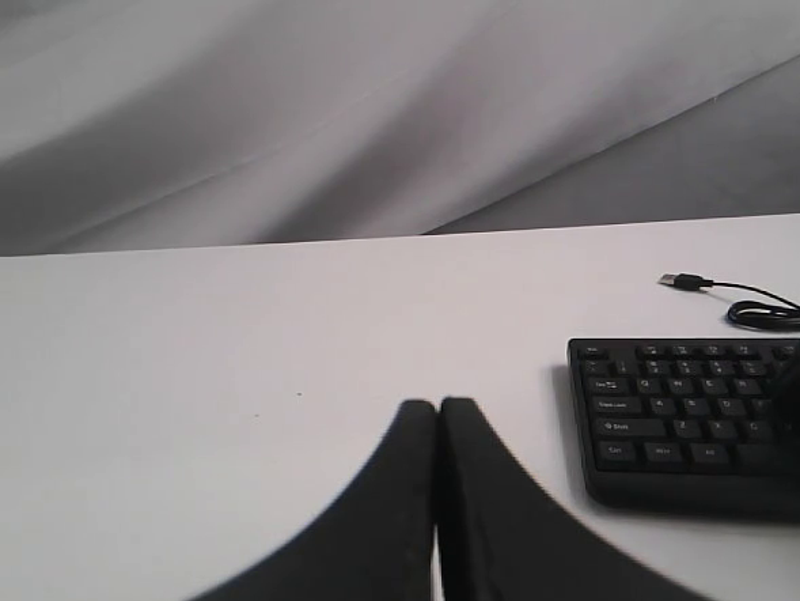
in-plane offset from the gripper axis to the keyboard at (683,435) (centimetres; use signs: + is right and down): (13.6, 12.9)
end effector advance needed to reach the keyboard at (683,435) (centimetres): 21.7
